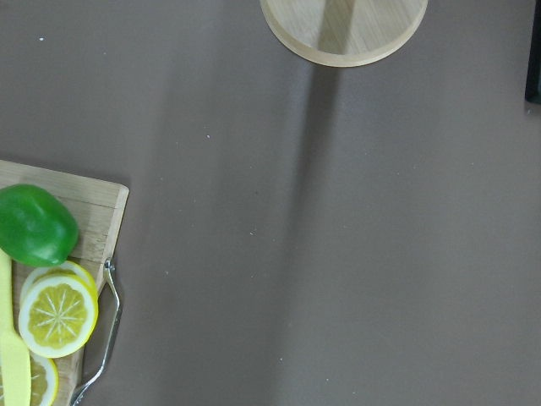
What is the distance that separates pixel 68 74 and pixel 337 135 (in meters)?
0.25

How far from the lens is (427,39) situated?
1.132ft

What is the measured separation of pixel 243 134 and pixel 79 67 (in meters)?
0.16

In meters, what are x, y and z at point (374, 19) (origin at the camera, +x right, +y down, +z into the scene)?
(0.089, -0.157, 0.337)

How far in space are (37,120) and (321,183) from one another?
0.26m

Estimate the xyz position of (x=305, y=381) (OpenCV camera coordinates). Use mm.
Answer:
(27, 143, 311)

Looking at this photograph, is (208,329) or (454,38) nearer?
(208,329)

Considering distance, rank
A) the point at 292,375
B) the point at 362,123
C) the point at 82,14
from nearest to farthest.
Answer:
the point at 292,375
the point at 362,123
the point at 82,14

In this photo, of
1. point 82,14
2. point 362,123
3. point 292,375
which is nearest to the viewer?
point 292,375

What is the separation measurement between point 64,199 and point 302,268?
20.3 centimetres

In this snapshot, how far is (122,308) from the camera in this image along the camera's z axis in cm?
32.3

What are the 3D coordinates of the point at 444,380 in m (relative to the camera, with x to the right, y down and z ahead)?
(0.136, 0.140, 0.307)

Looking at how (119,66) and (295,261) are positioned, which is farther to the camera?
(119,66)

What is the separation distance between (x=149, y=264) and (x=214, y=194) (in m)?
0.08

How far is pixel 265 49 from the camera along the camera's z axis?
34.9cm

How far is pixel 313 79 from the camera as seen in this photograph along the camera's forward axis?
0.34 metres

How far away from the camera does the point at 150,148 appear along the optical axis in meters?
0.34

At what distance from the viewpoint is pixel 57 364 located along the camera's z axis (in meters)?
0.30

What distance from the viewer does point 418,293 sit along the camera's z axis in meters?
0.32

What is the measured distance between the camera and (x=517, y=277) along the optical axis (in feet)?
1.03

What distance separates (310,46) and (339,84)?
4.0 centimetres

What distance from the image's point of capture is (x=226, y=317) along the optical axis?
319 millimetres
